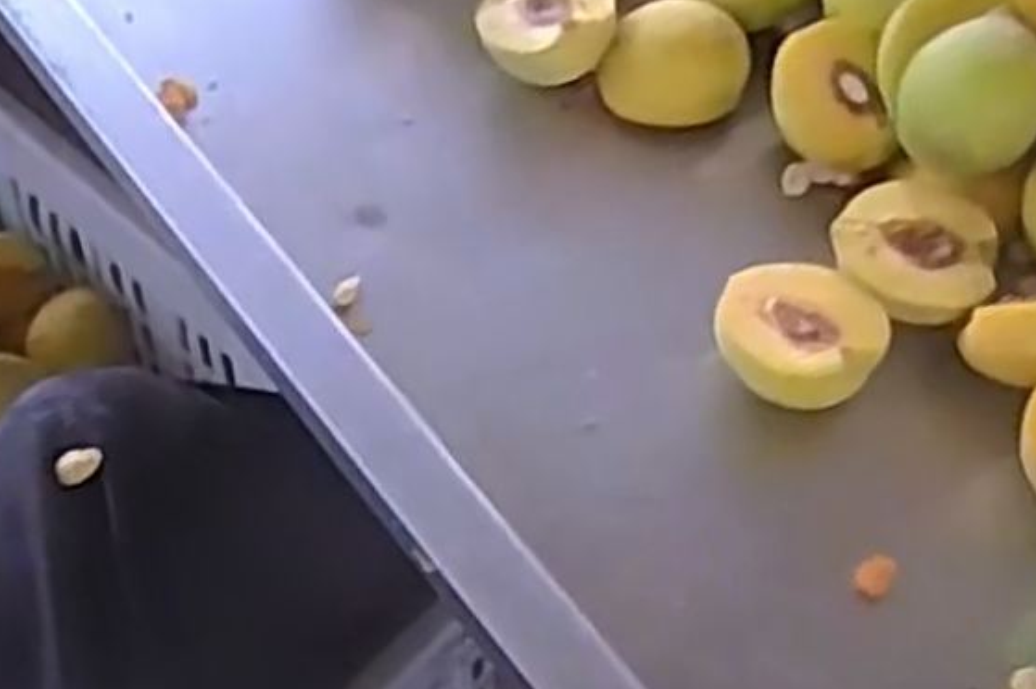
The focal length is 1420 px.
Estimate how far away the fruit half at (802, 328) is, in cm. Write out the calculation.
Edges: (712, 330), (892, 330)
True size ~ 6.7 cm
Size in pixels = 892 - 712 = 180 px
Depth = focal length * true size / size in pixels = 1420 * 6.7 / 180 = 52.9 cm
